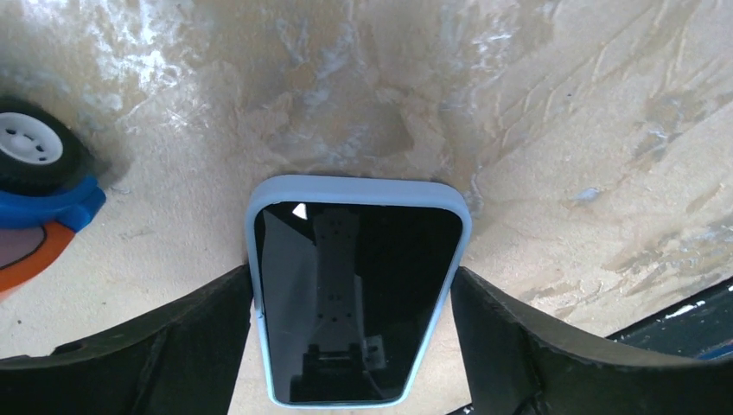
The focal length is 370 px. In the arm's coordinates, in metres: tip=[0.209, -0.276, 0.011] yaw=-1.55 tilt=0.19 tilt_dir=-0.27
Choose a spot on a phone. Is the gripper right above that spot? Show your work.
Phone: at (357, 241)
Going straight down, the gripper lands at: (352, 271)
Gap right in the image ≈ 0.002 m
Gap up in the image ≈ 0.024 m
Image right, in the arm's axes = (cos(yaw), sin(yaw)) = (cos(-1.55), sin(-1.55)) = (0.021, -1.000)
Image up, in the arm's axes = (-sin(yaw), cos(yaw)) = (1.000, 0.021)
Move = gap right · image right + gap up · image up = 0.002 · (0.021, -1.000) + 0.024 · (1.000, 0.021) = (0.024, -0.001) m
Target = tip + move = (0.209, -0.276) + (0.024, -0.001) = (0.233, -0.277) m
Length of the move = √(0.024² + (-0.001)²) = 0.024 m
Lined up (within 0.02 m)? 0.024 ≥ 0.02, so no
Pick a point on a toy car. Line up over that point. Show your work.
Toy car: at (52, 194)
Going straight down, the gripper lands at: (352, 271)
Gap right in the image ≈ -0.076 m
Gap up in the image ≈ 0.055 m
Image right, in the arm's axes = (cos(yaw), sin(yaw)) = (cos(-1.55), sin(-1.55)) = (0.021, -1.000)
Image up, in the arm's axes = (-sin(yaw), cos(yaw)) = (1.000, 0.021)
Move = gap right · image right + gap up · image up = -0.076 · (0.021, -1.000) + 0.055 · (1.000, 0.021) = (0.053, 0.077) m
Target = tip + move = (0.209, -0.276) + (0.053, 0.077) = (0.262, -0.199) m
Length of the move = √(0.053² + 0.077²) = 0.093 m
Already lined up (within 0.02 m)? 0.093 ≥ 0.02, so no
